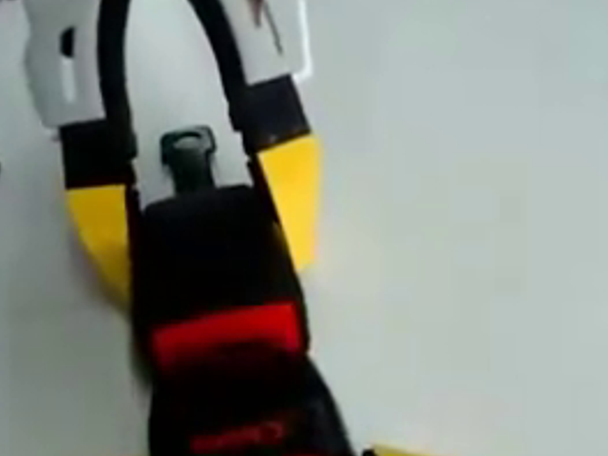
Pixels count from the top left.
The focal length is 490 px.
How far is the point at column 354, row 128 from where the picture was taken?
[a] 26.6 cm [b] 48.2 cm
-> a
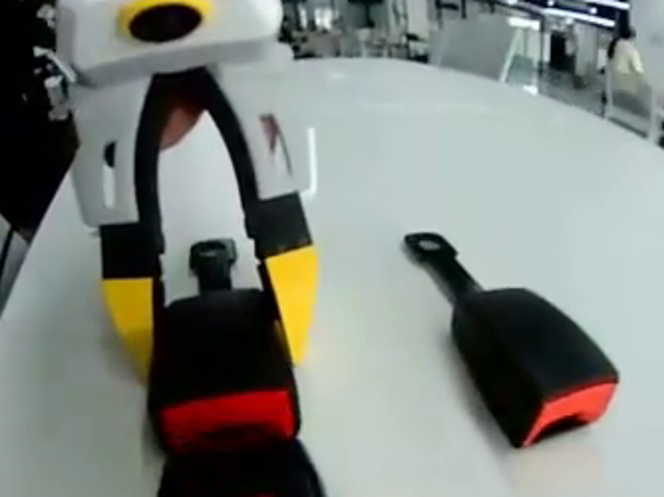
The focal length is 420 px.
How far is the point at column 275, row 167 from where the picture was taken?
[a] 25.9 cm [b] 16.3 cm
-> b
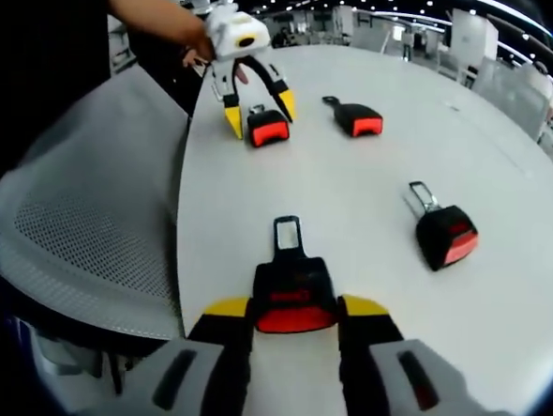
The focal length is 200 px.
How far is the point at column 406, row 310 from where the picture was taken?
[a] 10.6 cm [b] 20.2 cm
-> a
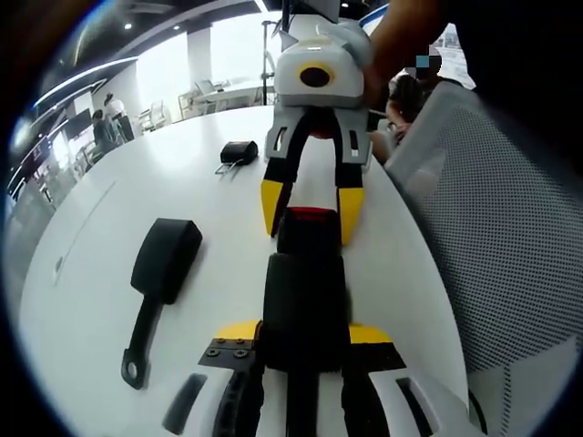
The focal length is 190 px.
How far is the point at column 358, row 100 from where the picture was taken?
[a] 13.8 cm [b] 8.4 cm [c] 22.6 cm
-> a
